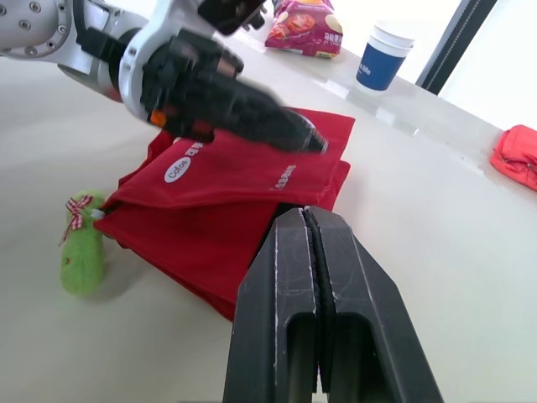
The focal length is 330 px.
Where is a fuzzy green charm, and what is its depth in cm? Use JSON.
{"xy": [82, 253], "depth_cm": 21.8}
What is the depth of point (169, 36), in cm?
20.5
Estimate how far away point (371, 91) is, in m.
0.57
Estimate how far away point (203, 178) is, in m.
0.24
